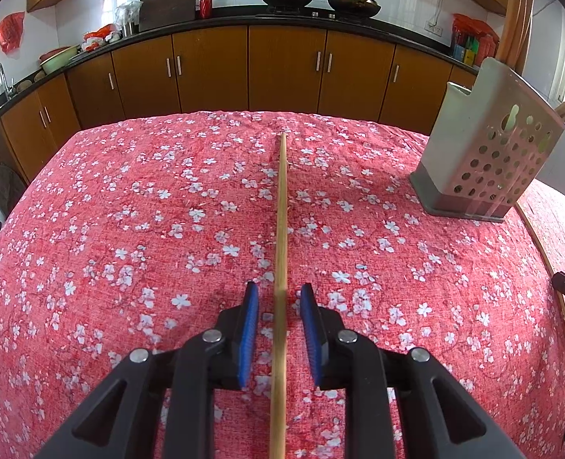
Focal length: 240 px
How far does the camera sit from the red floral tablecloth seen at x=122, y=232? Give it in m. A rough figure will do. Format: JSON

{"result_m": 0.15}

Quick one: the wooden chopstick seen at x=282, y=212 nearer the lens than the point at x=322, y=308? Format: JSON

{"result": false}

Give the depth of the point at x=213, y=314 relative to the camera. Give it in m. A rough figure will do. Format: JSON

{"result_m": 0.12}

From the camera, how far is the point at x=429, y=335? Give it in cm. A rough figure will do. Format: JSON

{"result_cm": 11}

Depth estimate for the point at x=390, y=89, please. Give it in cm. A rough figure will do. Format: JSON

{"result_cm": 108}

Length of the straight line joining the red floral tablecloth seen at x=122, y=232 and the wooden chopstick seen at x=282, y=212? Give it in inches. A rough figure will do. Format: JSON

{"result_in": 5}

